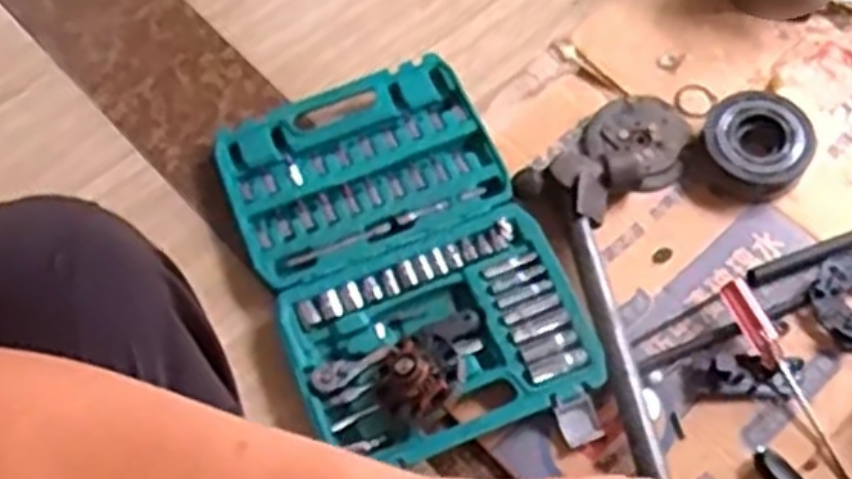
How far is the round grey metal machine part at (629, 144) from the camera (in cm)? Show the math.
Edges: (578, 141), (690, 141)
Real span ≈ 10.9 cm
Apparent span = 690 − 578 = 112 px
Focal length ≈ 1000 px
Depth = focal length × real span / apparent span = 1000 × 10.9 / 112 = 97.3 cm
